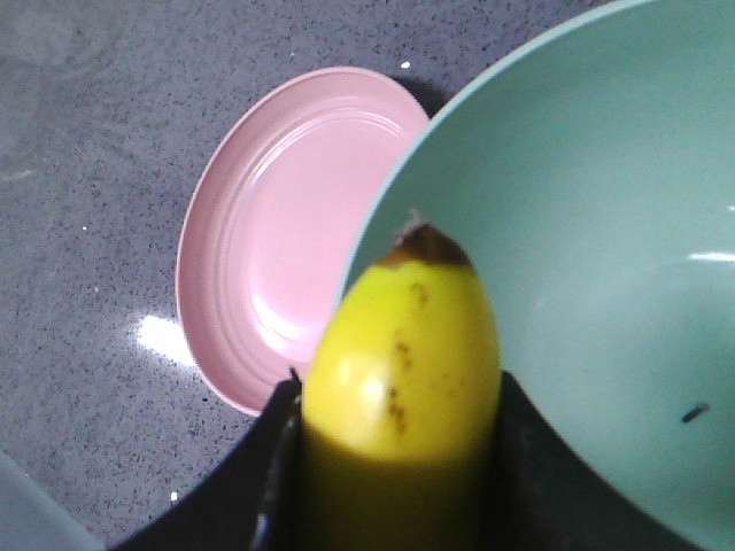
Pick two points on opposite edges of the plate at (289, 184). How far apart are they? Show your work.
Actual span ≈ 19.3 cm
Opposite edges: (204, 377), (353, 68)
Span in pixels = √((353 - 204)² + (377 - 68)²) = 343 px
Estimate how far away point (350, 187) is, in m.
0.324
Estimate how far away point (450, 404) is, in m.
0.087
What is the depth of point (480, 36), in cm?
30.3
